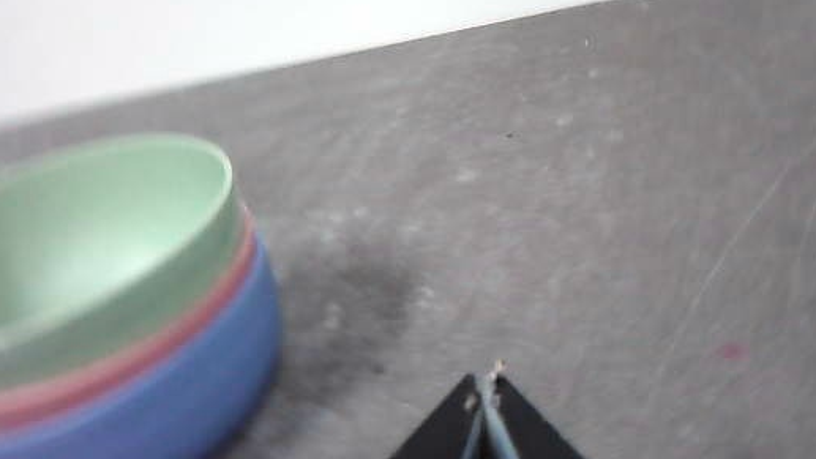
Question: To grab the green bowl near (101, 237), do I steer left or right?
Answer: left

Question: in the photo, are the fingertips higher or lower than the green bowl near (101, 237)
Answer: lower

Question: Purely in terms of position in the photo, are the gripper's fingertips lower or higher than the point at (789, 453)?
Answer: higher

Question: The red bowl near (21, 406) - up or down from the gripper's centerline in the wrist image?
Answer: down

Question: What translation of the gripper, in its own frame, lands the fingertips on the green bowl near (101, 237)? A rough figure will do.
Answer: left: 19 centimeters, down: 5 centimeters and forward: 23 centimeters

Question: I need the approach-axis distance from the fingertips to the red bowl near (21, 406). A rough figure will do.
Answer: 9 centimeters

